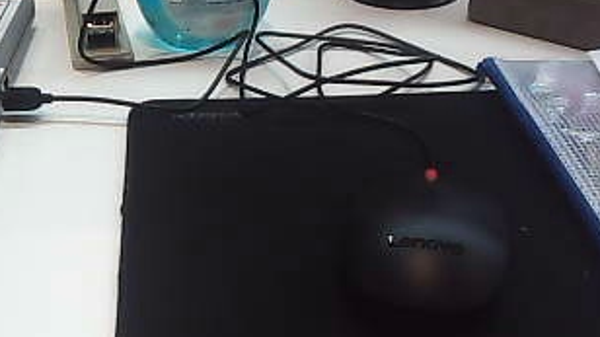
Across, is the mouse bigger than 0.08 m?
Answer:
No.
